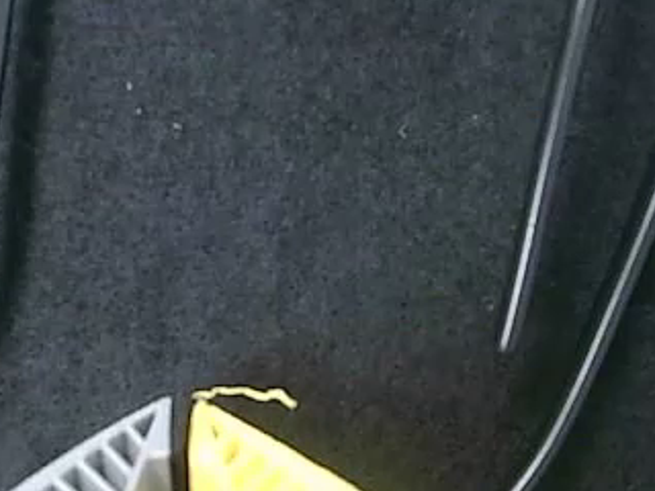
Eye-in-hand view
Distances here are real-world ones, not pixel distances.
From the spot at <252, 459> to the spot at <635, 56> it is 3.3 in.
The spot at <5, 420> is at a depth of 5.4 in.
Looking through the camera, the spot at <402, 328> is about 5.5 in away.
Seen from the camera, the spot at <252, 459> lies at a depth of 4.5 in.
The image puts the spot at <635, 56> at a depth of 5.8 in.
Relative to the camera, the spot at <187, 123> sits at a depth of 5.6 in.
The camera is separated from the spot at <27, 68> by 5.7 in.
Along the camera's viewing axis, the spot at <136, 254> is 5.5 in out.
